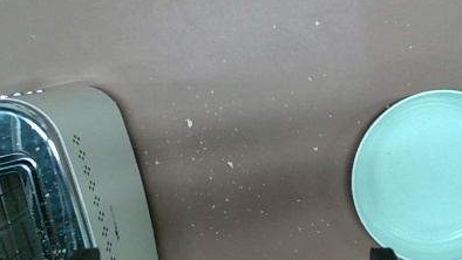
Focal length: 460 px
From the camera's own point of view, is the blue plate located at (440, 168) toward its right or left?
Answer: Right.
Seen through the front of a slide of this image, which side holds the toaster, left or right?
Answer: Left.
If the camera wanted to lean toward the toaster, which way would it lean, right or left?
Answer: Left.
